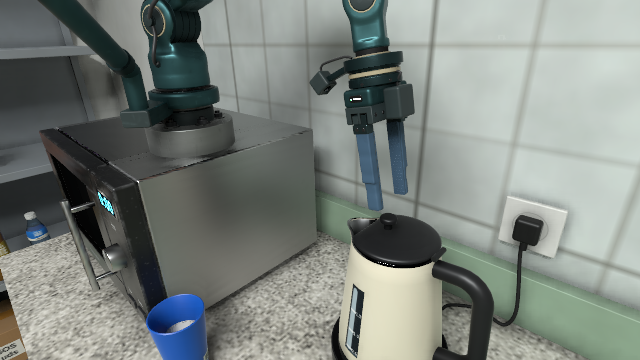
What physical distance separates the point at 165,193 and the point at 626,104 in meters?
0.631

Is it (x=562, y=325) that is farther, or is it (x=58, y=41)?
(x=58, y=41)

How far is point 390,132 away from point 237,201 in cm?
30.8

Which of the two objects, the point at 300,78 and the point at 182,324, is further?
the point at 300,78

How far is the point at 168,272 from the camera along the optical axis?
0.543m

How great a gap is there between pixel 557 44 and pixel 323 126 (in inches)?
18.37

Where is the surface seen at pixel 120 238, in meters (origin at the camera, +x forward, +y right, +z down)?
(0.511, -0.301, 0.088)

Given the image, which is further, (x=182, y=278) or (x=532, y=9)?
(x=182, y=278)

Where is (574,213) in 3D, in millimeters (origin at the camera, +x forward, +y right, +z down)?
(500, 376, 49)

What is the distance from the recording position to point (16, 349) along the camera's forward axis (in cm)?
135.5

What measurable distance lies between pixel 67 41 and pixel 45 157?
22.17 inches

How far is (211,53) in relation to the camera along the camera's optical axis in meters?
1.026

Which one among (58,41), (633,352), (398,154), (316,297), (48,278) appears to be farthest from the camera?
(58,41)

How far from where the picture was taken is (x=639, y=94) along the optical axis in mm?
414

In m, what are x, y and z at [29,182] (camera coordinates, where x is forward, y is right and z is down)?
(1.560, -1.338, 0.012)

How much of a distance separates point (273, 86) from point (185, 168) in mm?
430

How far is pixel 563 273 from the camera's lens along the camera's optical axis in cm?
53.6

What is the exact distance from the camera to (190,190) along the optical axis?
1.755 feet

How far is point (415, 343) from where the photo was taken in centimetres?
44.3

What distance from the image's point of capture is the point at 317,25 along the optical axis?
0.718m

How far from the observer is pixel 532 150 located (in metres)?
0.512

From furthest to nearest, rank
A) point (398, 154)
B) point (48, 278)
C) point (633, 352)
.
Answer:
point (48, 278)
point (633, 352)
point (398, 154)

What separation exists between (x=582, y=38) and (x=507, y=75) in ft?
0.309
